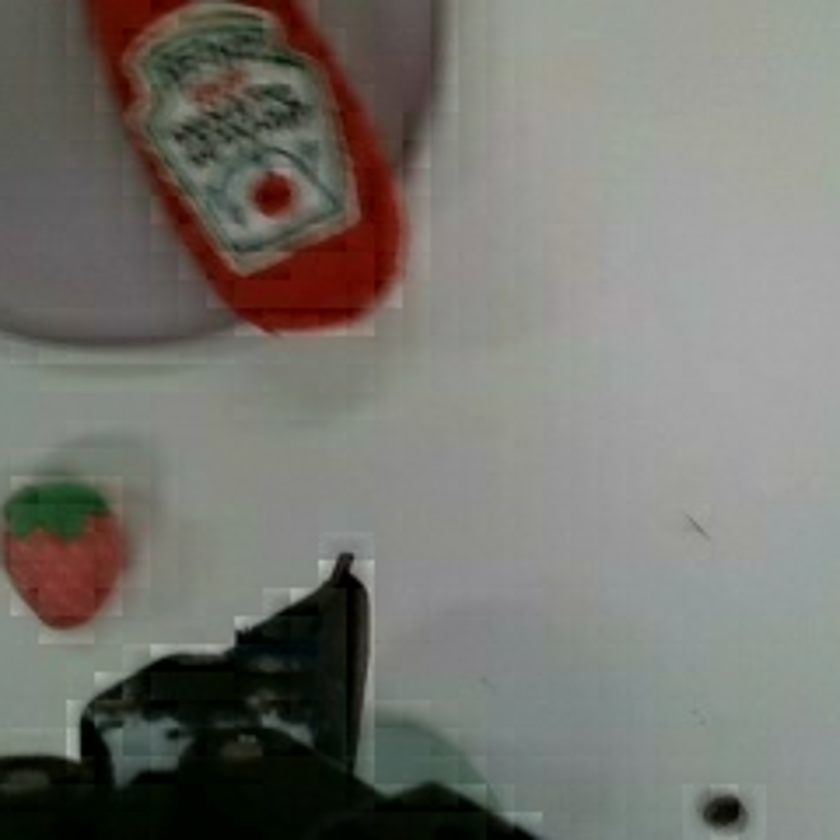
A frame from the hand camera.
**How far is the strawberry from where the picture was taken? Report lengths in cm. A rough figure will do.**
37 cm

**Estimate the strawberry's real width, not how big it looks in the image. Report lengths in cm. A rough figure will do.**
4 cm

